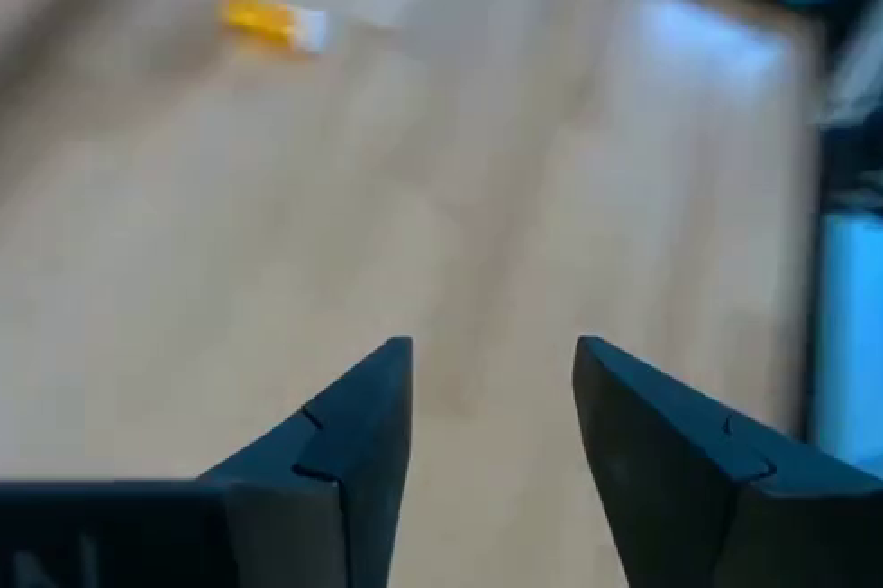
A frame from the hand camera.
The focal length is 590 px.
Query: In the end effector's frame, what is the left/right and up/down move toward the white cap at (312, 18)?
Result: Move the gripper 101 millimetres left and 82 millimetres up.
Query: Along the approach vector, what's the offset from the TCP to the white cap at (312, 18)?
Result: About 366 millimetres, forward only.
